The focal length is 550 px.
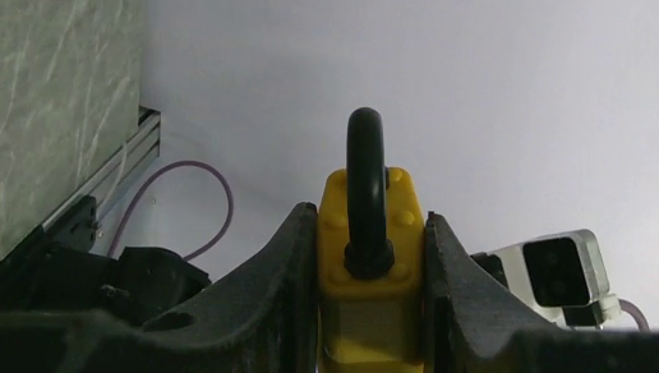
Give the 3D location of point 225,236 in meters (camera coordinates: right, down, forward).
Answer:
(-0.156, 0.076, 0.881)

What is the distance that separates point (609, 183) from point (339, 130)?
393 mm

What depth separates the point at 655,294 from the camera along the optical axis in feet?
2.734

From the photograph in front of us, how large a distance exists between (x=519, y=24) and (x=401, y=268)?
2.087 ft

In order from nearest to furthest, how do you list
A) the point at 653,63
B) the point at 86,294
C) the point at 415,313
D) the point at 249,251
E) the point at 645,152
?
the point at 415,313, the point at 86,294, the point at 653,63, the point at 645,152, the point at 249,251

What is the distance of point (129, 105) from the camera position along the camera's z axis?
693 mm

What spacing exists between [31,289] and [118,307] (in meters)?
0.085

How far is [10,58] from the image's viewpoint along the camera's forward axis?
448 mm

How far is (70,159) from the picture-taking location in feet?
1.915

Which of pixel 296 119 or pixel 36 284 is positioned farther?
pixel 296 119

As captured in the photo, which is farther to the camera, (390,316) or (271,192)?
(271,192)

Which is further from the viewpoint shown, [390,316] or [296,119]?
[296,119]

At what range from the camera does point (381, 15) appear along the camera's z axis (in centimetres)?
67.4

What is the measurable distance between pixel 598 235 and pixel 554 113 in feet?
0.716

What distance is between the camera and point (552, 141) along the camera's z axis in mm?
726

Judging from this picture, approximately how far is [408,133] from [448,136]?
0.185 ft

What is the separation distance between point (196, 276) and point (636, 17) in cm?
59.0

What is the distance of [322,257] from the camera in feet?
0.374

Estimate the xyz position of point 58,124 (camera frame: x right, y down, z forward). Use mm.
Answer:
(-247, -58, 540)

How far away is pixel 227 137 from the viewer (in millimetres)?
793

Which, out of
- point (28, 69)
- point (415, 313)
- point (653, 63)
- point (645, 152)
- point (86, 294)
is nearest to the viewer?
point (415, 313)

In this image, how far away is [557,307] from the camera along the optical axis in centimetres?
33.0

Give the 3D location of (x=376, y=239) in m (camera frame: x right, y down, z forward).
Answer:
(0.009, 0.010, 0.108)
